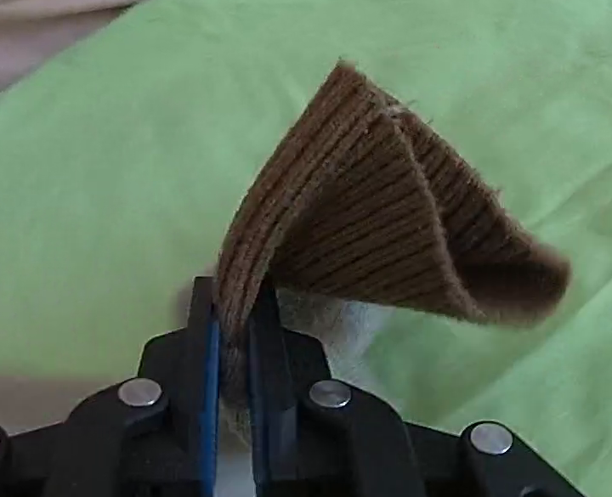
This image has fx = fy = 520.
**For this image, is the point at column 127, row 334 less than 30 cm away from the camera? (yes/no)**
yes

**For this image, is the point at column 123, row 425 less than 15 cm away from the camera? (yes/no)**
yes

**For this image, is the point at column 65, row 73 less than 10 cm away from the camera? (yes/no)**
no

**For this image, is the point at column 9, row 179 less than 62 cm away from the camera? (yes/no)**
yes

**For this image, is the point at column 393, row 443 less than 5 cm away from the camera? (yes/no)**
no

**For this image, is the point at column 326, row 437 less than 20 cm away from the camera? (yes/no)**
yes

